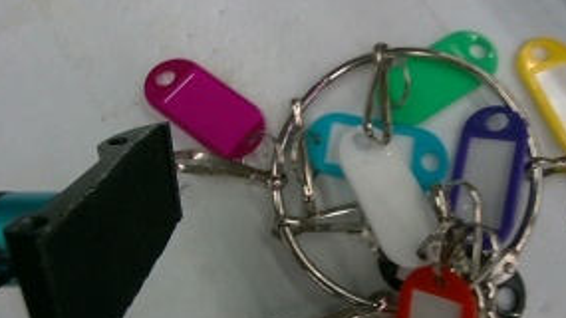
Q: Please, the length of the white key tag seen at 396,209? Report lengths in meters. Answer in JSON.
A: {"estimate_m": 0.047}
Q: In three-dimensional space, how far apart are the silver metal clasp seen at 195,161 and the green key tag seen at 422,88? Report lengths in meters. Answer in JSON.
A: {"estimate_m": 0.082}
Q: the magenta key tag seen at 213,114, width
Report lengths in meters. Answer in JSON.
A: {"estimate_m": 0.020}
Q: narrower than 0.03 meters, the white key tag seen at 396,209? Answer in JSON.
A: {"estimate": true}
